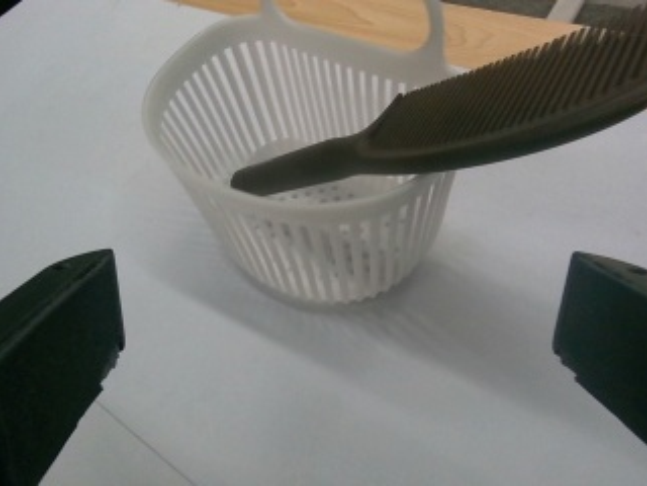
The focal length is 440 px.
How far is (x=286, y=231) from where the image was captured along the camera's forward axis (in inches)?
6.62

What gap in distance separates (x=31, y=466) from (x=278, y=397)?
155mm

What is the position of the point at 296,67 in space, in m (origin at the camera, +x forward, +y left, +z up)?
(0.223, 0.014, 0.089)

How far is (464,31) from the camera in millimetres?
361

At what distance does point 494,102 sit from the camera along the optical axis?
0.447 feet

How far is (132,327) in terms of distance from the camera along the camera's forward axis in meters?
0.24

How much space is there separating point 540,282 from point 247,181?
0.16 metres

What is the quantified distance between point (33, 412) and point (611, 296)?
0.317 feet

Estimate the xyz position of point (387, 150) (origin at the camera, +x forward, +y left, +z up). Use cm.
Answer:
(15.9, -2.3, 3.3)

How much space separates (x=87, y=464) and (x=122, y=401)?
0.101 ft

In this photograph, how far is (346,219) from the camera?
0.501 feet

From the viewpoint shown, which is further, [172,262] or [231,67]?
[172,262]

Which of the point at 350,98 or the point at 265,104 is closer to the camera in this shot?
the point at 350,98

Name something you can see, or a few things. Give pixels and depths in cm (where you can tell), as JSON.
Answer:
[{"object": "comb", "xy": [498, 112], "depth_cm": 13.0}, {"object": "basket", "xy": [324, 203]}]

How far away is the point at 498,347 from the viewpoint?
0.685 feet

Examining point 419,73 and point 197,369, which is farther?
point 197,369

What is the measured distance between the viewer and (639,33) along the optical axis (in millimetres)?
115

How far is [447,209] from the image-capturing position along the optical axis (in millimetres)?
251
